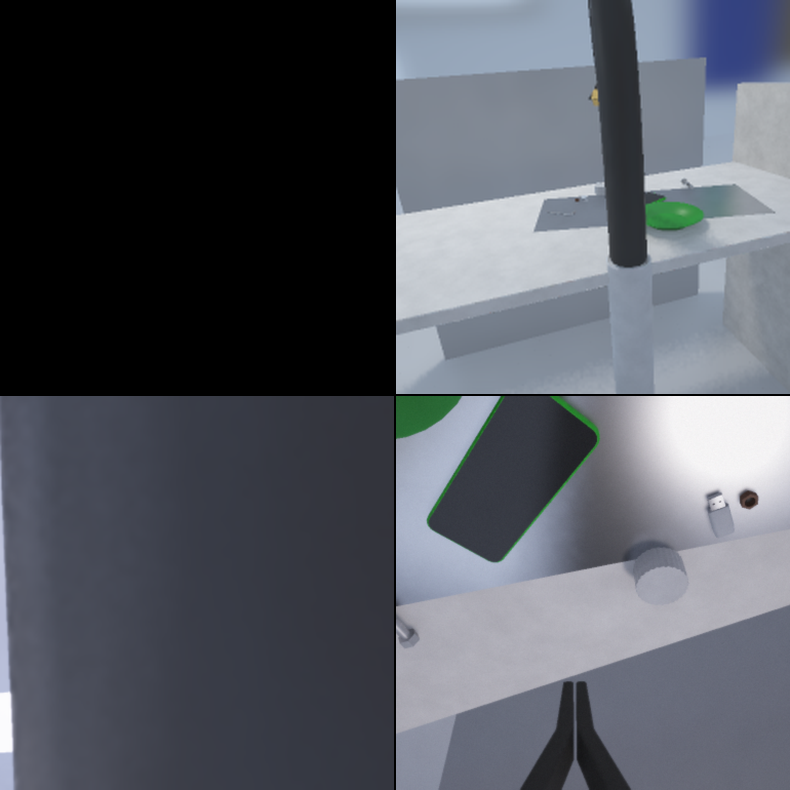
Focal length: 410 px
The spot at pixel x=584, y=613 appears at a camera distance of 44.2 cm.
The camera is separated from the USB stick seen at x=720, y=516 by 35.5 cm.
In the real scene, the spot at pixel x=751, y=450 and the phone seen at x=512, y=473 are separated by 18.5 cm, point to point.
